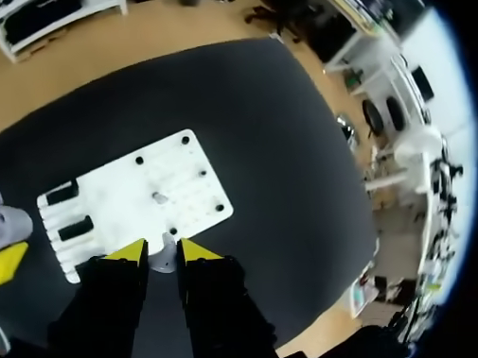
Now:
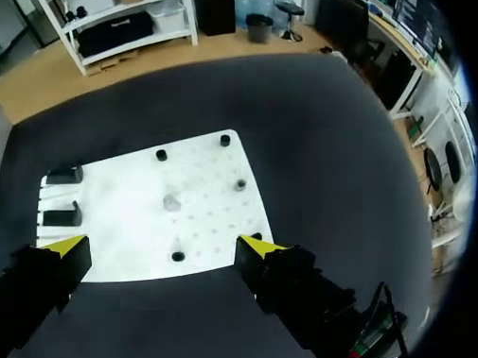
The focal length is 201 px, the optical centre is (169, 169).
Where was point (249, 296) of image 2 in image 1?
[224, 246]
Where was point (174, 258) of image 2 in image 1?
[171, 232]
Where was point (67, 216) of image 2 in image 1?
[81, 227]
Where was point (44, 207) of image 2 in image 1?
[52, 225]
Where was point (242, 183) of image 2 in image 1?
[204, 171]
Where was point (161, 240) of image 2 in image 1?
[157, 223]
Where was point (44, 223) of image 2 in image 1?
[62, 238]
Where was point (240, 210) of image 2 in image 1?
[206, 190]
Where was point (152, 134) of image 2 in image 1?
[123, 141]
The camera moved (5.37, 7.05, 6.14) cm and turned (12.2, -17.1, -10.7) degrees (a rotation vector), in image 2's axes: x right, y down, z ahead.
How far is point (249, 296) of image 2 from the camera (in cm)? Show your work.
Match in image 1: (224, 246)
Lens distortion: too large to triangulate
Estimated depth ≈ 16.5 cm
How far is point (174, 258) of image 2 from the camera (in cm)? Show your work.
Match in image 1: (171, 232)
Lens distortion: too large to triangulate
Estimated depth ≈ 18.8 cm
